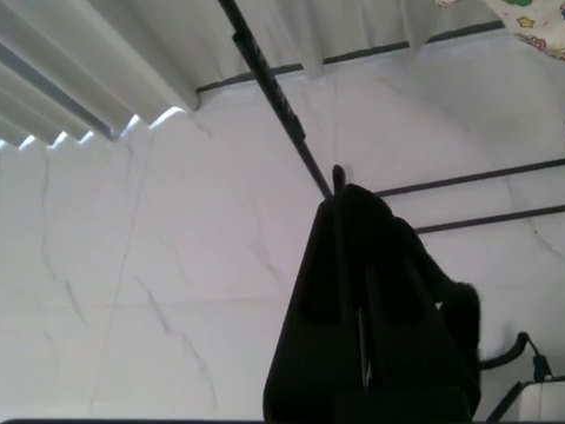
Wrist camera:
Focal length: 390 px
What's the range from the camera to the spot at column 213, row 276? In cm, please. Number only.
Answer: 127.2
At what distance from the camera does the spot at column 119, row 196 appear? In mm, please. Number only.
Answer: 1555
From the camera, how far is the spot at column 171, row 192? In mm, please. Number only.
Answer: 1473
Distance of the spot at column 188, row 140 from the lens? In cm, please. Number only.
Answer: 154.8
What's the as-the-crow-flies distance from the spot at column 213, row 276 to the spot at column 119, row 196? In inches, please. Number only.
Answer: 22.5
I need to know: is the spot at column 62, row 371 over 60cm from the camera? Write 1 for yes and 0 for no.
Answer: 1
